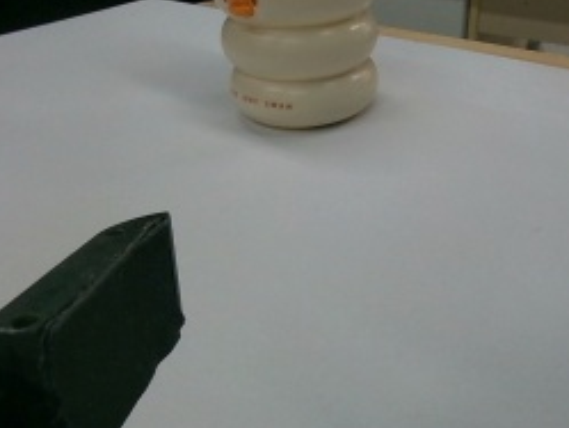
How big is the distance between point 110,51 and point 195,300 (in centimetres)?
37.5

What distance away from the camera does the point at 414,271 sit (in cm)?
20.8

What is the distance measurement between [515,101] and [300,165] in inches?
6.62

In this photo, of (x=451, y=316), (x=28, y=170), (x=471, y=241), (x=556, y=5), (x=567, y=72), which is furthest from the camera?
(x=556, y=5)

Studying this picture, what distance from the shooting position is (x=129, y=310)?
3.15 inches

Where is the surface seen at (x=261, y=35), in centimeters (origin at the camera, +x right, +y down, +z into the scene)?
(-1.2, -10.5, 29.3)

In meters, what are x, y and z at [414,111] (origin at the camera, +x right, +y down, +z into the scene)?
(0.091, -0.072, 0.336)

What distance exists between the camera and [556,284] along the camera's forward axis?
7.49 inches

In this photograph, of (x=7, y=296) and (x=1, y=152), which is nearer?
(x=7, y=296)

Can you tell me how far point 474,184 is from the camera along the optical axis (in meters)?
0.255

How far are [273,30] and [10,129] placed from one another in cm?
20.4

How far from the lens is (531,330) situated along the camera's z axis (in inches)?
6.87

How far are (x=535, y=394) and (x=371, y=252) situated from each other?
0.090 meters

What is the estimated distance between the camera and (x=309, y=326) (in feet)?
0.627

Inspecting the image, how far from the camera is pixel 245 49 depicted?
11.94 inches

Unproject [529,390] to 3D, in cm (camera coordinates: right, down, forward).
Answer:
(8.1, 5.8, 15.5)

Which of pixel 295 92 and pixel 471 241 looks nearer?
pixel 471 241

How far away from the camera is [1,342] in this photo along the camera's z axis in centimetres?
6.4

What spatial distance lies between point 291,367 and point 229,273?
59mm

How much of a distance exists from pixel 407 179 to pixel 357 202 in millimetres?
35

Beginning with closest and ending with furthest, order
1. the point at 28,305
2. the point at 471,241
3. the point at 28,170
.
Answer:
the point at 28,305 → the point at 471,241 → the point at 28,170

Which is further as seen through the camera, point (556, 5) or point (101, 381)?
point (556, 5)

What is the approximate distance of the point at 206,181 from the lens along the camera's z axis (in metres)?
0.286
